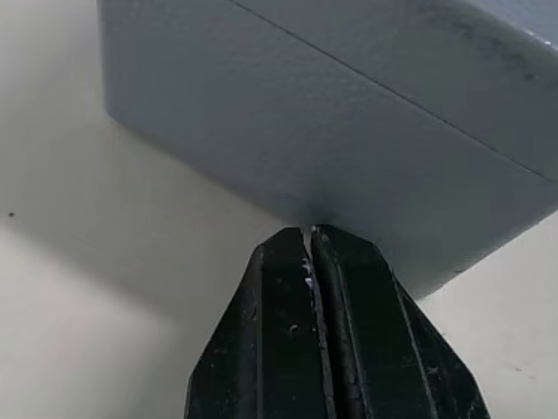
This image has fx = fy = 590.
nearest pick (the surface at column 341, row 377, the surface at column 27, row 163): the surface at column 341, row 377
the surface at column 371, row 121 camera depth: 7cm
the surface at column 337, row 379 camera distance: 6cm
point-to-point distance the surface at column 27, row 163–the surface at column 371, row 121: 6cm
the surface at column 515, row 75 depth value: 6cm
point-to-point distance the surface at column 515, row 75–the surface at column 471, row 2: 1cm
